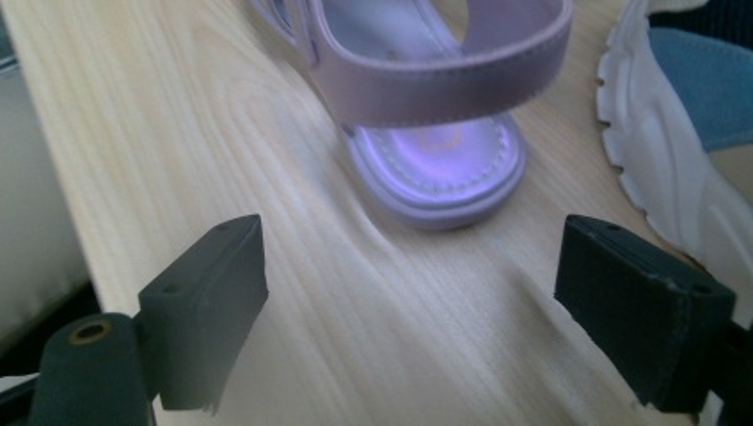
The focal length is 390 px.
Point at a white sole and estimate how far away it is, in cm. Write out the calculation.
Pixel: (698, 213)
Endpoints: (628, 194), (705, 155)
Size in pixels = sqrt((705 - 628)^2 + (194 - 155)^2) = 86 px
Actual size ≈ 2.4 cm
Depth = focal length * actual size / size in pixels = 390 * 2.4 / 86 = 10.9 cm
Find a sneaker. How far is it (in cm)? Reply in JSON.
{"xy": [675, 66], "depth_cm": 11.2}
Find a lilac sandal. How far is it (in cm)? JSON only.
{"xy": [416, 91], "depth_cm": 8.3}
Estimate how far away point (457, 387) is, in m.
0.105
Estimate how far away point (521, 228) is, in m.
0.124
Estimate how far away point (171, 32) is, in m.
0.170
